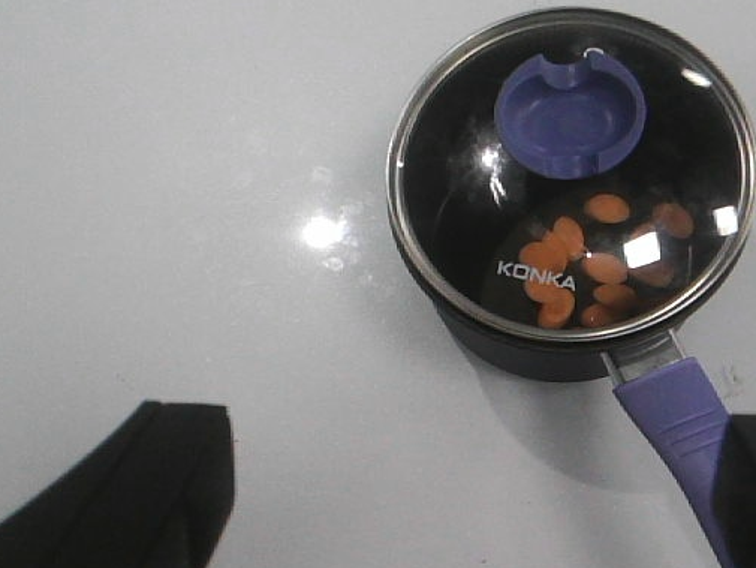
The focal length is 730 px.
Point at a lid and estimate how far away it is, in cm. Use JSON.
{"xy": [571, 170], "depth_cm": 29.6}
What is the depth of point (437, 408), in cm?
40.5
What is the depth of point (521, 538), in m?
0.377
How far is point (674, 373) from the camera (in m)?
0.318
